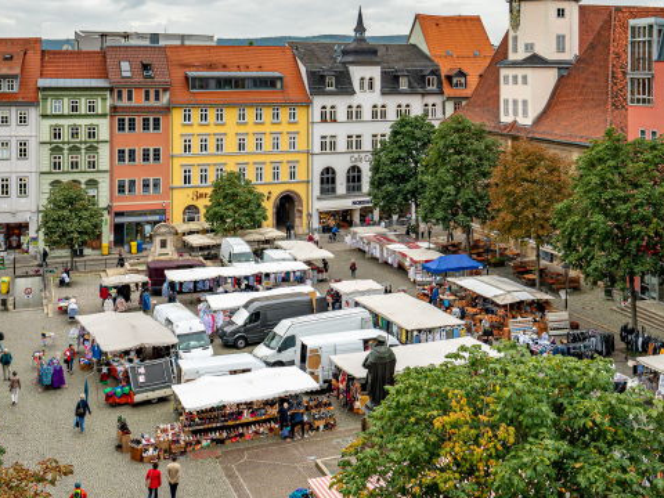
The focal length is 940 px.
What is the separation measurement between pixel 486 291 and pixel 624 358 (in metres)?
7.78

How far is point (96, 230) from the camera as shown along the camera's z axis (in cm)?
5961

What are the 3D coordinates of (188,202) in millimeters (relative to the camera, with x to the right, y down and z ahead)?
(-10685, -3459, 70717)

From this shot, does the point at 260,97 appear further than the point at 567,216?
Yes

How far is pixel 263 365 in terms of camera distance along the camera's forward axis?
34.0m

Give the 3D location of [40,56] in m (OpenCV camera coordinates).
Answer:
(-20.77, -13.77, 67.78)

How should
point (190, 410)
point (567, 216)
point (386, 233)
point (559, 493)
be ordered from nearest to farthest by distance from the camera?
point (559, 493) → point (190, 410) → point (567, 216) → point (386, 233)

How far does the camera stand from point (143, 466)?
2741 cm

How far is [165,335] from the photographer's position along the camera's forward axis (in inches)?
1451

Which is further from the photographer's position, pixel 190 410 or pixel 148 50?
pixel 148 50

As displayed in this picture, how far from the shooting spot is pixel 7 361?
36.2m

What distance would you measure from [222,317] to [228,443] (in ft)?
46.7

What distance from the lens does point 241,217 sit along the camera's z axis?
60559 millimetres

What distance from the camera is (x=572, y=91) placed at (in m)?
62.6

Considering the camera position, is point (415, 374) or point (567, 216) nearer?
point (415, 374)

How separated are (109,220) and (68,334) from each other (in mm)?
25757

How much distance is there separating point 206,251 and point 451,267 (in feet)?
69.8

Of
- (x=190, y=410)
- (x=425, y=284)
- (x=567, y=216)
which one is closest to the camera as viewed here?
(x=190, y=410)

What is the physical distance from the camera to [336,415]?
105 ft

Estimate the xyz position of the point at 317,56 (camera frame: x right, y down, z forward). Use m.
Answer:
(-1.18, -15.69, 76.79)

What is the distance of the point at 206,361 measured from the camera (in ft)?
111

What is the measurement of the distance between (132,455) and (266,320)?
1437 centimetres

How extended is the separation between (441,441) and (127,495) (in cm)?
1230
